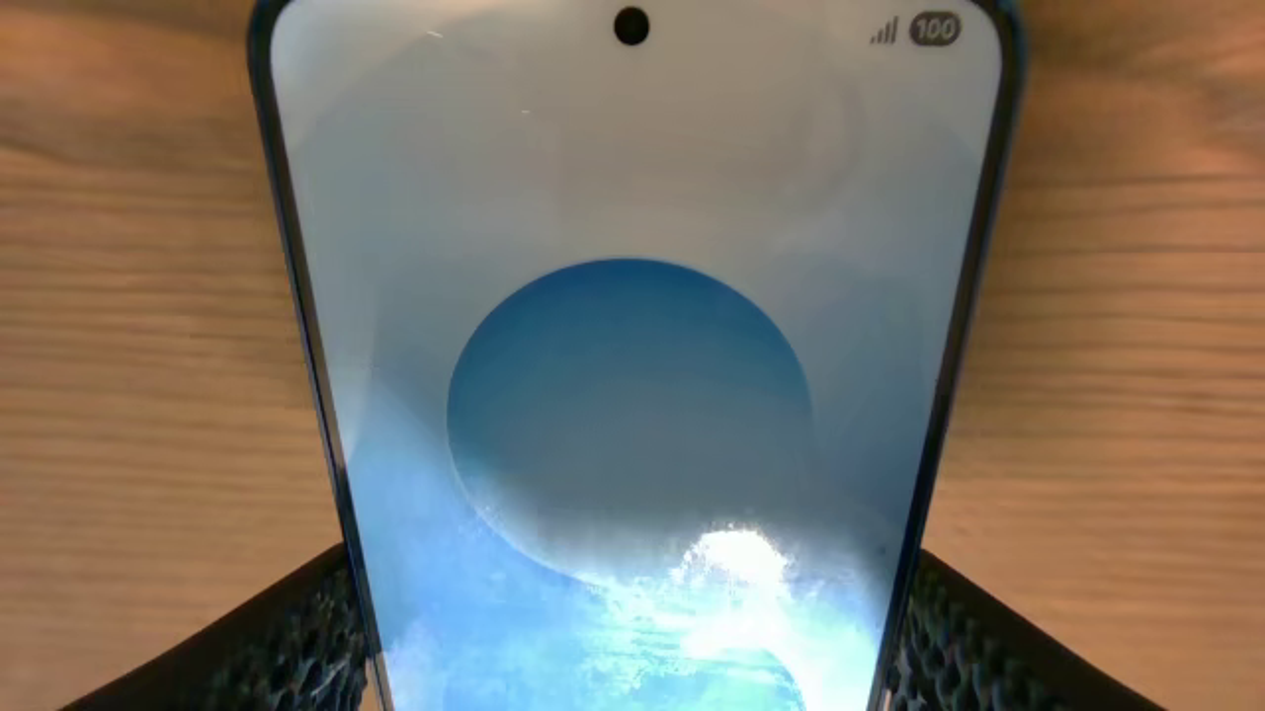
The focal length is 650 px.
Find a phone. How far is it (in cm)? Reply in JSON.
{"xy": [635, 200], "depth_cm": 6.8}
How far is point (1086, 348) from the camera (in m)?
0.102
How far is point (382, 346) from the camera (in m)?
0.075
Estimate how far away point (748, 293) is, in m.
0.072
